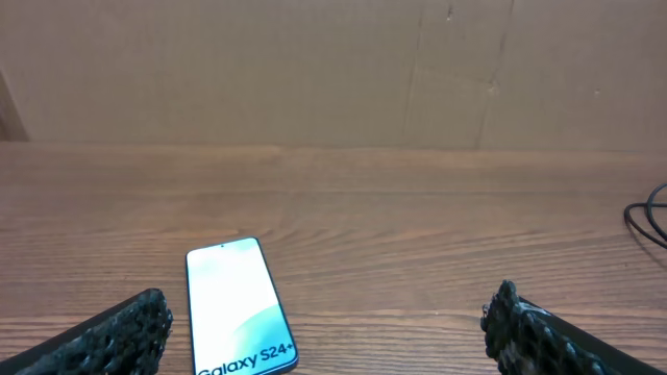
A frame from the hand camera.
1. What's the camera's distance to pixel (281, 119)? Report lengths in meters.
0.590 meters.
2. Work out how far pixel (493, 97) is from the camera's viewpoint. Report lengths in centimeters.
59.4 centimeters.
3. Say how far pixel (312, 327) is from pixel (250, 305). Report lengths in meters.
0.056 meters.
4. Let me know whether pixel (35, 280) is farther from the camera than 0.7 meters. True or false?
False.
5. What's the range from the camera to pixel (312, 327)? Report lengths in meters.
0.285 meters.
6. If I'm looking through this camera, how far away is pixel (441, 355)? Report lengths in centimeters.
26.6 centimeters.
